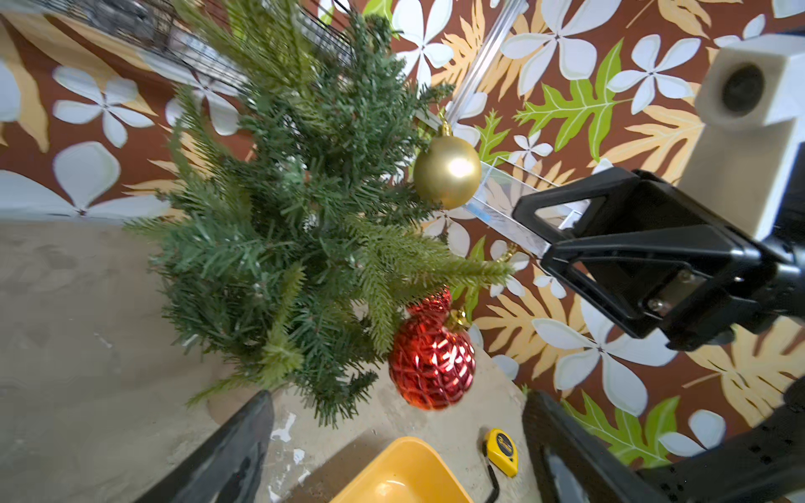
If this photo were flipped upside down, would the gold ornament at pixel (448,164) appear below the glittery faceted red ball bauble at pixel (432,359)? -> Yes
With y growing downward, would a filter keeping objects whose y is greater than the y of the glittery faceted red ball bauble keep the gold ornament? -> No
